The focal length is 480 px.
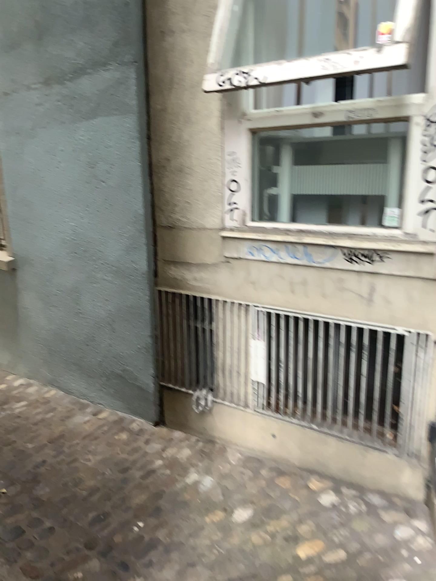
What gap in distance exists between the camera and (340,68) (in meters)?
1.73

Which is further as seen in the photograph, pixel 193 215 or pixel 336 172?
pixel 193 215

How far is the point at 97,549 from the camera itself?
208 cm

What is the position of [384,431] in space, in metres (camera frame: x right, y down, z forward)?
(0.77, 0.68, 2.25)

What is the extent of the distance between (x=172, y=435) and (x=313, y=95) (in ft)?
6.81

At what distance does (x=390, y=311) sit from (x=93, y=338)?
207 cm

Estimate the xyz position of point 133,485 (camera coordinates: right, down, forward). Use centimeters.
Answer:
(-43, 105, 251)

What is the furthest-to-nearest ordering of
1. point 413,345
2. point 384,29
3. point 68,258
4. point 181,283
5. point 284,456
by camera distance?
point 68,258 → point 181,283 → point 284,456 → point 384,29 → point 413,345

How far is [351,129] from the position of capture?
6.85ft

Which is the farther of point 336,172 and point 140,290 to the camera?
point 140,290

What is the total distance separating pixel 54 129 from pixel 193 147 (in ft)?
3.88

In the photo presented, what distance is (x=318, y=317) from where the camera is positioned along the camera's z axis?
2322 mm

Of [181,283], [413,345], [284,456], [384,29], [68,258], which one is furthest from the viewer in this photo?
[68,258]

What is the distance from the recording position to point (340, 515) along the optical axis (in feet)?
7.04

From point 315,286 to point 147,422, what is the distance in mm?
1539

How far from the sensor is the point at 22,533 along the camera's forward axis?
2.22 m

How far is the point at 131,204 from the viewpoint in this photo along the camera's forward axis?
280 cm

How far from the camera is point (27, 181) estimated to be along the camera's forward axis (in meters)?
3.56

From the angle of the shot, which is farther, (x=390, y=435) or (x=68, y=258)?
(x=68, y=258)

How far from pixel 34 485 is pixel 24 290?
179 cm

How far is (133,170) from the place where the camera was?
2713mm

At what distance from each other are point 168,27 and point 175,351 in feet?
5.81

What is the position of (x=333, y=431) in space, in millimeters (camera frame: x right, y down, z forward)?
(573, 722, 2371)
